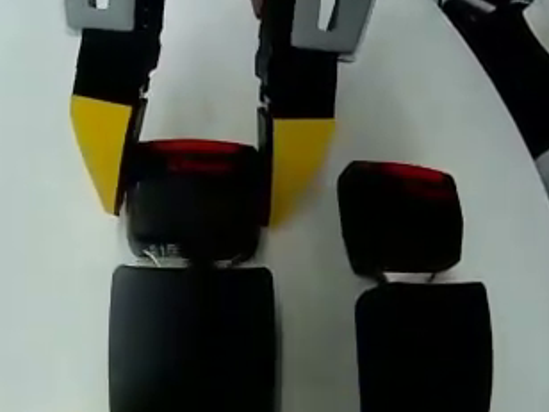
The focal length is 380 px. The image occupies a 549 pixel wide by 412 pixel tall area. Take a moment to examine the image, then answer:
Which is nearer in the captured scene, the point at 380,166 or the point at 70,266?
the point at 70,266

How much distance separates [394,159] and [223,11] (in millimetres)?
145

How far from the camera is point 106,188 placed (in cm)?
12.7

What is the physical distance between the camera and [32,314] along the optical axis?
0.117 meters

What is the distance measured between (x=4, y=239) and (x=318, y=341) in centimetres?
13.6

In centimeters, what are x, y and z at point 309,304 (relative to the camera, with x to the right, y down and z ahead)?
(1.5, 3.8, 14.5)

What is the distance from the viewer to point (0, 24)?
193mm

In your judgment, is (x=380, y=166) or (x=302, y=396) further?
(x=380, y=166)

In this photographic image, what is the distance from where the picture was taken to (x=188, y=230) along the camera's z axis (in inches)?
4.98

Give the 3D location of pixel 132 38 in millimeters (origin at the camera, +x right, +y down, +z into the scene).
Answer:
(-41, -54, 104)

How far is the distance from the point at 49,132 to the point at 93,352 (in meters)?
0.108

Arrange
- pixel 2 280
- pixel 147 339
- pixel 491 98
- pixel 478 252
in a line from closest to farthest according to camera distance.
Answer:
pixel 147 339 < pixel 2 280 < pixel 478 252 < pixel 491 98

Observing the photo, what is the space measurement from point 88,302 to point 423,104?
0.220 metres

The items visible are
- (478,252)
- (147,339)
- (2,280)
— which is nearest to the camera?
(147,339)

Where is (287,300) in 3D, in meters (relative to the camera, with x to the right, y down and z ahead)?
(0.006, 0.036, 0.144)

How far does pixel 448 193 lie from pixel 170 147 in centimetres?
11.4

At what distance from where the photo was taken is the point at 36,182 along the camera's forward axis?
0.143 m

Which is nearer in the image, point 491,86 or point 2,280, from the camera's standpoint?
point 2,280

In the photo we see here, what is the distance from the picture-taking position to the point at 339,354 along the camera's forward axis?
0.454ft

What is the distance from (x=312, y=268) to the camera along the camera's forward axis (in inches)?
6.03

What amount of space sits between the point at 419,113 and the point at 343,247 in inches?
4.47

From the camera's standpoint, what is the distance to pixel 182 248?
12.7cm

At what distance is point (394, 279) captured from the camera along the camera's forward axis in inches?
5.84
